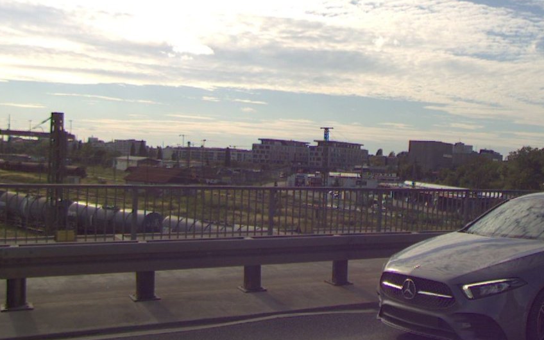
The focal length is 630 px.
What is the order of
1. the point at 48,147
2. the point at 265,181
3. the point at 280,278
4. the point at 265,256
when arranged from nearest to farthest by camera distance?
1. the point at 265,256
2. the point at 280,278
3. the point at 265,181
4. the point at 48,147

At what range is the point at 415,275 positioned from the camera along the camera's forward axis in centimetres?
566

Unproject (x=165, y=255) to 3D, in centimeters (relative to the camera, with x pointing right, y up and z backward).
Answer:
(-116, -90, -698)

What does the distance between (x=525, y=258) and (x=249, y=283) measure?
11.3 ft

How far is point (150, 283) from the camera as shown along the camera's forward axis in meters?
7.43

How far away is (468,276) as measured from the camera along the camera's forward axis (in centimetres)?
525

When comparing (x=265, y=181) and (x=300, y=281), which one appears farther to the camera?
(x=265, y=181)

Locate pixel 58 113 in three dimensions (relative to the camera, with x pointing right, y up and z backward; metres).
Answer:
(-8.55, 2.20, -25.97)

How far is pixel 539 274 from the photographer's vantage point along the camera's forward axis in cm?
521

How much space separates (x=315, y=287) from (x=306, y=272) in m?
0.85

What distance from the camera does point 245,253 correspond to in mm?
7401

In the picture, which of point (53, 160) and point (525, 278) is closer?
point (525, 278)

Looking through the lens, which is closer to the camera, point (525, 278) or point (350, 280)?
point (525, 278)

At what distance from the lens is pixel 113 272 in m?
8.08

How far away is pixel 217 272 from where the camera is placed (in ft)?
27.1

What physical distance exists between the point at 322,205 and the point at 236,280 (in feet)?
12.9

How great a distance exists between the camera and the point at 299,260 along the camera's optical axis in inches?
365

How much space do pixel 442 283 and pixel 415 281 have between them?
233 millimetres

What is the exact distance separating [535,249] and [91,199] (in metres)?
6.55

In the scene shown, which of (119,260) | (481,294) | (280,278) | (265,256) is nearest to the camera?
(481,294)

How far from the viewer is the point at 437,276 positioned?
222 inches

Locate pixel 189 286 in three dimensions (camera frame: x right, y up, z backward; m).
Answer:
(-0.97, -1.32, -7.53)

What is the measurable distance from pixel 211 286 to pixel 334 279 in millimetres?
1669
